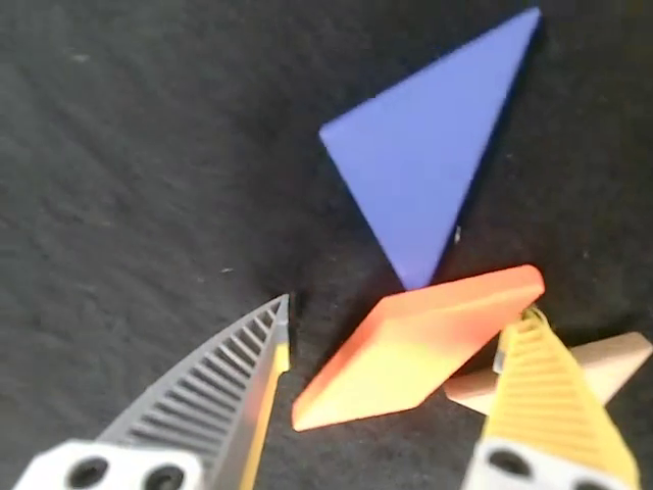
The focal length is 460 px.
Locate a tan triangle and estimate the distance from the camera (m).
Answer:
(612, 361), 0.113 m

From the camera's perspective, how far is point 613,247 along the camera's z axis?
0.109 m

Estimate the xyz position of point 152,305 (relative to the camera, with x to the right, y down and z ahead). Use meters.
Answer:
(-0.047, 0.019, 0.133)

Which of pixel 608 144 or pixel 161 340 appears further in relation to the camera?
pixel 161 340

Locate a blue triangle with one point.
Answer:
(429, 143)

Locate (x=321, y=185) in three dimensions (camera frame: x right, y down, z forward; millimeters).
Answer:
(1, -13, 114)

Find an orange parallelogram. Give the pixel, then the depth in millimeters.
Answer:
[418,346], 111 millimeters

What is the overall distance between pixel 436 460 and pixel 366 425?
0.023 metres

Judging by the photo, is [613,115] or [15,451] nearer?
[613,115]

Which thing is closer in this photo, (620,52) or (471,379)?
(620,52)

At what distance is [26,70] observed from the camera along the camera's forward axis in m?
0.115

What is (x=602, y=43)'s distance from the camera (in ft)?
0.312

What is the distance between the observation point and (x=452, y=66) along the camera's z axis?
95mm

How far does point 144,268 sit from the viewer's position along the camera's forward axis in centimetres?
12.9

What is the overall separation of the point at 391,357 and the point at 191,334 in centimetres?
5.8

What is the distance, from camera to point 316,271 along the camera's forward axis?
0.122 m

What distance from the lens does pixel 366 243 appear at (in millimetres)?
117

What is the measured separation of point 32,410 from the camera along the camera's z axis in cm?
15.3

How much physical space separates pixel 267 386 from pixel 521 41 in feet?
0.297

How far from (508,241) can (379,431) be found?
2.62 inches
